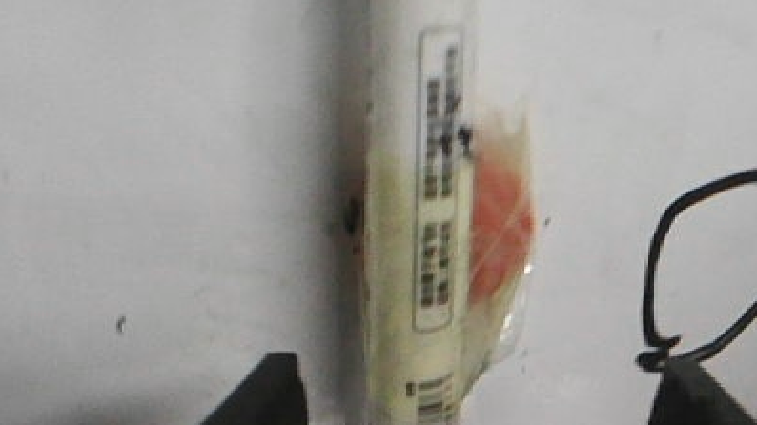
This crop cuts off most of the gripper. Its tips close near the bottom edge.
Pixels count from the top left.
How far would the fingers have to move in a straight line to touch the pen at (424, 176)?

I estimate 3.5 cm.

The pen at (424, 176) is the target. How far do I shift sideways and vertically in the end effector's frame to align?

Shift 0.8 cm left and 2.3 cm up.

